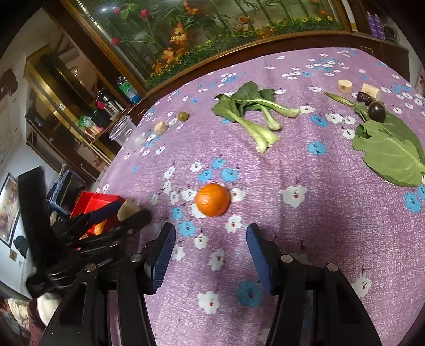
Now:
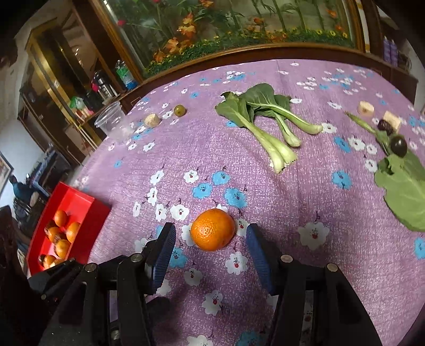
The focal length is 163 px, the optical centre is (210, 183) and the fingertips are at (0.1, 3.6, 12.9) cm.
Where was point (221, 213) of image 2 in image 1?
[219, 186]
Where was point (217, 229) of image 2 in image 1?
[216, 197]
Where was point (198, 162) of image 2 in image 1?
[201, 155]
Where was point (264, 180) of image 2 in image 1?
[251, 158]
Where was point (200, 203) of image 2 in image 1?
[204, 185]
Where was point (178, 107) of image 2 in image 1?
[181, 114]
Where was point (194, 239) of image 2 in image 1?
[200, 209]
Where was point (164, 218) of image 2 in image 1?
[177, 201]
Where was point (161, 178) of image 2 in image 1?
[173, 172]
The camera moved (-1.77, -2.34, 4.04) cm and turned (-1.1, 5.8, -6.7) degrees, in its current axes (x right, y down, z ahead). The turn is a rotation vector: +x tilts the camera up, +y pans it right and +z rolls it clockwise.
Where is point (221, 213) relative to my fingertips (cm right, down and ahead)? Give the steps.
Match in image 1: (219, 186)
Lens distortion: small
With the camera's turn undone = (219, 186) rotated by (1.1, -5.8, 6.7) degrees = (202, 183)
Disparity in y = 183 - 213 = -30 px
Pixels from centre = 183 - 183 = 0 px
Depth = (focal length * move down - pixels from centre * move ahead) / disparity = (163 * (-2.34) - 0 * 4.04) / (-30) = (-381.42 - 0) / (-30) = -381.42 / (-30) = 12.7 cm
Right of the camera = (x - centre x) * depth / focal length = (221 - 210) * 12.7 / 163 = 0.9 cm
Down from the camera = (y - centre y) * depth / focal length = (213 - 183) * 12.7 / 163 = 2.3 cm
Offset = (right, down, depth) - fingertips = (0.9, 2.3, 12.7) - (0.1, 3.6, 12.9) = (0.8, -1.3, -0.2) cm
Between the fingers? maybe
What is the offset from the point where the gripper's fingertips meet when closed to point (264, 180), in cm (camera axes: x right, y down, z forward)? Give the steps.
Match in image 1: (251, 158)
Lens distortion: small
With the camera's turn undone = (251, 158) rotated by (1.1, -5.8, 6.7) degrees = (237, 159)
Disparity in x = 237 - 264 = -27 px
Pixels from centre = 237 - 210 = 27 px
Depth = (focal length * move right - pixels from centre * move ahead) / disparity = (163 * (-1.77) - 27 * 4.04) / (-27) = (-288.51 - 109.08) / (-27) = -397.59 / (-27) = 14.7 cm
Right of the camera: about 5.1 cm
Down from the camera: about -0.3 cm
Offset = (right, down, depth) - fingertips = (5.1, -0.3, 14.7) - (0.1, 3.6, 12.9) = (5.0, -3.9, 1.8) cm
Between the fingers? no
